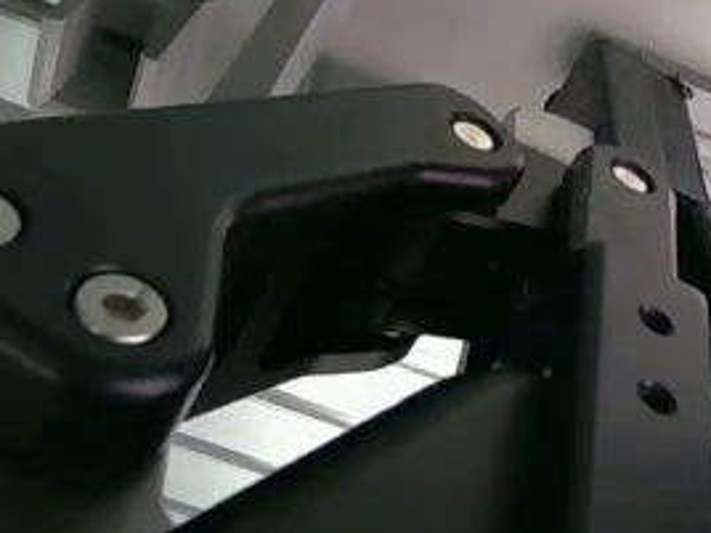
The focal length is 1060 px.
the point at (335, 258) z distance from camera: 11.1 cm
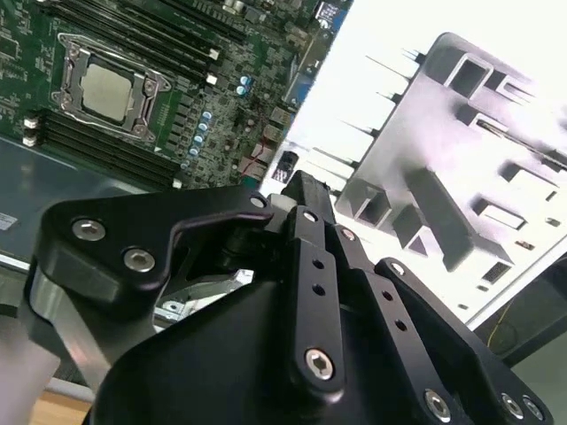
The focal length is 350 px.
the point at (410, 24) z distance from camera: 30.7 cm
